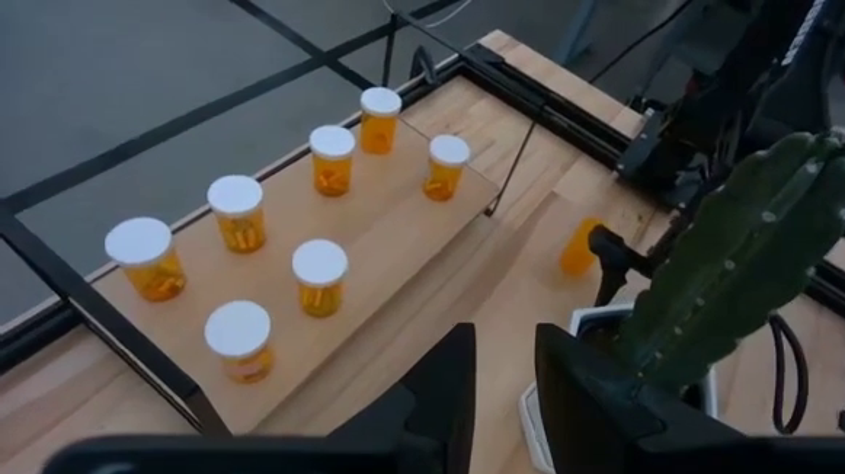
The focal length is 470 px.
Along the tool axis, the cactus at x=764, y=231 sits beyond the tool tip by 12.7 cm.
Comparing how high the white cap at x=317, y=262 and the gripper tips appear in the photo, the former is higher.
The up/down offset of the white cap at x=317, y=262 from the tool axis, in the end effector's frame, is 7.6 cm down.
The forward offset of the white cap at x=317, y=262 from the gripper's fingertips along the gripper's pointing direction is 27.5 cm.
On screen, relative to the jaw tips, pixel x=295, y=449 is lower.
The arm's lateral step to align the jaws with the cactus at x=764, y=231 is 13.6 cm right.
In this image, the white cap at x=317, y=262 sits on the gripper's left.
